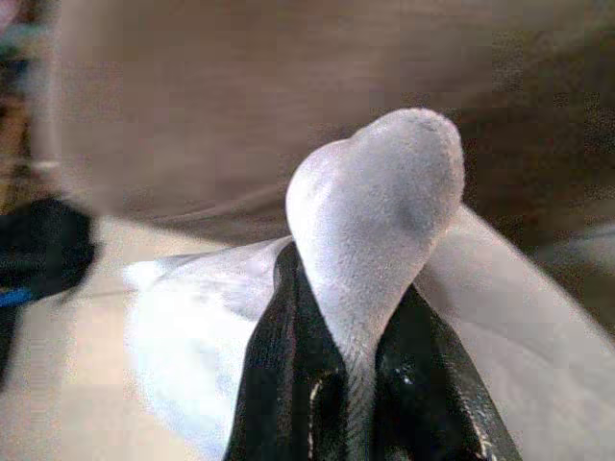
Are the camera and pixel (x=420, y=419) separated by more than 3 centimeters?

Yes

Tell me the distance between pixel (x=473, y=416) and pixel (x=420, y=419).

~0.8 centimeters

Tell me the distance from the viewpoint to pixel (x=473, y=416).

~5.6 centimeters

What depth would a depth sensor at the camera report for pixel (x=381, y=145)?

~6.5 centimeters

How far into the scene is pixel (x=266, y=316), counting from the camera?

~6.5 centimeters

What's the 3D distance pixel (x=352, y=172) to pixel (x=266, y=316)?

~2.8 centimeters

